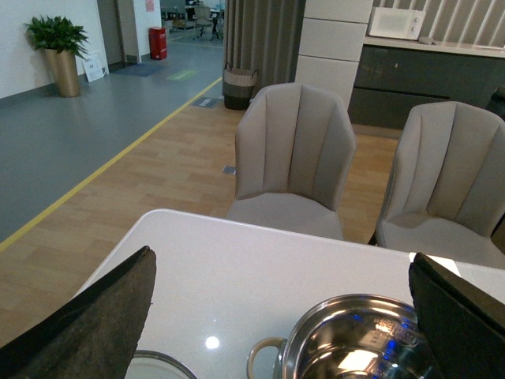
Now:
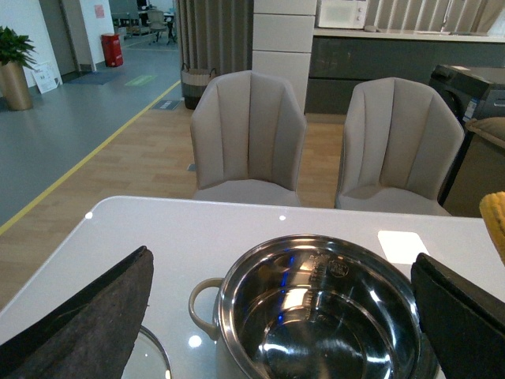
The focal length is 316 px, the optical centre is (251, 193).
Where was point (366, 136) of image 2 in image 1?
[418, 163]
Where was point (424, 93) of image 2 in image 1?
[490, 122]
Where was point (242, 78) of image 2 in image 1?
[292, 90]
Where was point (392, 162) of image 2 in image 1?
[443, 191]
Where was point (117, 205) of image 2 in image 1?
[163, 219]
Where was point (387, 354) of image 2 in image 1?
out of view
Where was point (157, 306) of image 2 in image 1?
[202, 342]
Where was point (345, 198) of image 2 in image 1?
[388, 225]
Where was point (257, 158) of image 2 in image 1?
[299, 172]
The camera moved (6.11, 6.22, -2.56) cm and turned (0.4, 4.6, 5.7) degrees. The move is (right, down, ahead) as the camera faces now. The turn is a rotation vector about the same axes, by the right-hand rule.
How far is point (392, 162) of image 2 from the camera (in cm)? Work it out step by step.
In image 1: (443, 191)
Lens distortion: small
Corrected for the turn = (443, 191) rotated by (-0.4, -4.6, -5.7) degrees = (409, 176)
Shift in x = 409 - 392 = 17 px
Pixels from centre = 409 - 251 = 158 px
Depth = (focal length * move right - pixels from centre * move ahead) / shift = (316 * 6.11 - 158 * (-2.56)) / 17 = (1930.76 - (-404.48)) / 17 = 2335.24 / 17 = 137.4 cm
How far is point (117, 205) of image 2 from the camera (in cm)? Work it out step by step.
In image 1: (163, 219)
Lens distortion: small
Corrected for the turn = (163, 219) rotated by (-0.4, -4.6, -5.7) degrees = (138, 232)
Shift in y = 232 - 205 = 27 px
Pixels from centre = 232 - 193 = 39 px
Depth = (focal length * move down - pixels from centre * move ahead) / shift = (316 * 6.22 - 39 * (-2.56)) / 27 = (1965.52 - (-99.84)) / 27 = 2065.36 / 27 = 76.5 cm
